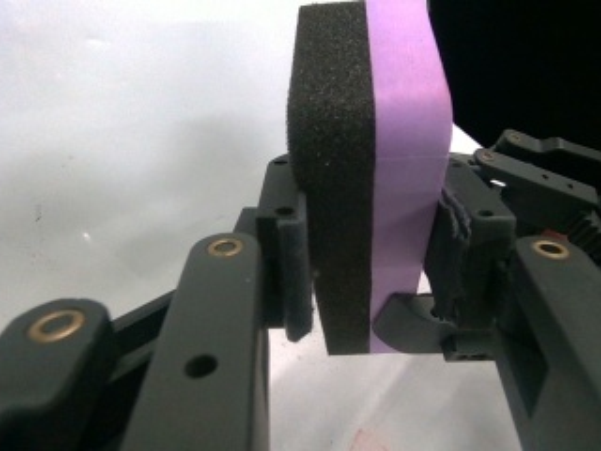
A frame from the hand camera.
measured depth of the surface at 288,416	20.5 cm
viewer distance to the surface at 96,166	20.1 cm
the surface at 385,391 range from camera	23.2 cm
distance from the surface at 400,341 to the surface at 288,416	10.8 cm
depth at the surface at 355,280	10.5 cm
